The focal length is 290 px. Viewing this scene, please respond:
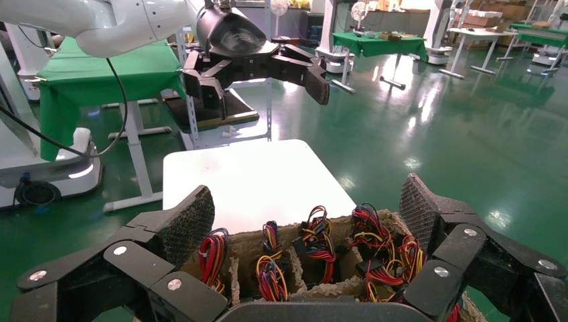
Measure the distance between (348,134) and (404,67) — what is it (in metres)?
2.622

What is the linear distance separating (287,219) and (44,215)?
1.604 metres

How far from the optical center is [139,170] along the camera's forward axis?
1.642 m

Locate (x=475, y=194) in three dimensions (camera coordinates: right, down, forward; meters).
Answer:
(1.294, 0.205, 1.982)

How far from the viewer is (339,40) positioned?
12.057ft

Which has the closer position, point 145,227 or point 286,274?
point 145,227

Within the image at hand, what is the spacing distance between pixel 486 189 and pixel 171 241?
240.8 centimetres

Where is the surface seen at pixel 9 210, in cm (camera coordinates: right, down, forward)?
(-159.9, 27.0, 167.2)

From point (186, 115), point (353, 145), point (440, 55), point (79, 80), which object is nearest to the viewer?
point (79, 80)

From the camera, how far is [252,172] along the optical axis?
1.016 metres

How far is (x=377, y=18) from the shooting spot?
4.697 meters

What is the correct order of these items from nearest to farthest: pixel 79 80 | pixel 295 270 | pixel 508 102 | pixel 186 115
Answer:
1. pixel 295 270
2. pixel 79 80
3. pixel 186 115
4. pixel 508 102

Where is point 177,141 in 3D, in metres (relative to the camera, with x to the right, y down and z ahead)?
(-0.890, -0.189, 2.401)

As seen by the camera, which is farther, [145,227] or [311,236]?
[311,236]

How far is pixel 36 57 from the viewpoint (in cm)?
266.9

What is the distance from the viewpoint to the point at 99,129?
8.289 feet

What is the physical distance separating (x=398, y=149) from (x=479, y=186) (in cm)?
65.3

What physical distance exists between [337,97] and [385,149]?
1230mm

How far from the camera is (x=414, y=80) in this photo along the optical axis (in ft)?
13.298

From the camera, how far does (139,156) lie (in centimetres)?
161.7

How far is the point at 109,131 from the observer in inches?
98.79

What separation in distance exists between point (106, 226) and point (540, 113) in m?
4.107

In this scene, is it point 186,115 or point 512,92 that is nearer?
point 186,115
